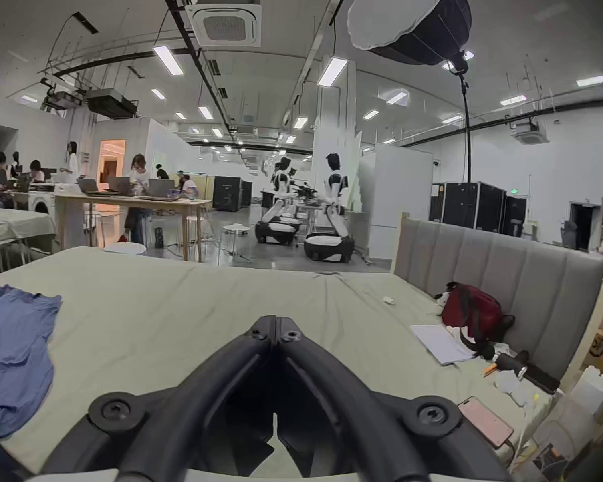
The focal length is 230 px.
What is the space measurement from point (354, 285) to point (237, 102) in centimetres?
826.3

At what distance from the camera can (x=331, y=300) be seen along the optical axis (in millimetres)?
913

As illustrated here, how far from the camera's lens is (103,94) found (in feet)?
11.454

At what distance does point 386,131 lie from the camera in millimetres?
7184

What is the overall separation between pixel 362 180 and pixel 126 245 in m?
3.426

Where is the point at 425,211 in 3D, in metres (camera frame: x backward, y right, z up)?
(-3.207, 1.927, 0.419)

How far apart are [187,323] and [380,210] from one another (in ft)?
10.075

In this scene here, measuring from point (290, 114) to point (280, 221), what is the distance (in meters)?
5.094

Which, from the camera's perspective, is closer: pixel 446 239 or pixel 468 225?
pixel 446 239

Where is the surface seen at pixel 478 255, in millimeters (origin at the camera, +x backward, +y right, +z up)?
(-722, 691, -74)

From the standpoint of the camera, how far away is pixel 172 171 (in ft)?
22.396

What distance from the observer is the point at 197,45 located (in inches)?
121.65

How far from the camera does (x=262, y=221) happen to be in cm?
384.3

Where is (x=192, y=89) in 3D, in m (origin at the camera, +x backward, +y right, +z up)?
(-5.911, -3.603, 5.054)

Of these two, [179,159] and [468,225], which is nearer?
[468,225]

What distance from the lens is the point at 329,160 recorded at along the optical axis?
10.190 feet

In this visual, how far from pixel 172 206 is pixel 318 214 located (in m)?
2.703

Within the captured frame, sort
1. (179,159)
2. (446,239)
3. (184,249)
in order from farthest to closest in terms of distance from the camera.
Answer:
(179,159) → (184,249) → (446,239)

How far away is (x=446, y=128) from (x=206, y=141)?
863.7 cm

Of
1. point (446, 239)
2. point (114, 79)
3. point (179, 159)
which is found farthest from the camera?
point (179, 159)

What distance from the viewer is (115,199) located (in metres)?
1.565

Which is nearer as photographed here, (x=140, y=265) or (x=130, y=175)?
(x=140, y=265)

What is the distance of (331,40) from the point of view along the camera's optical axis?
4068mm
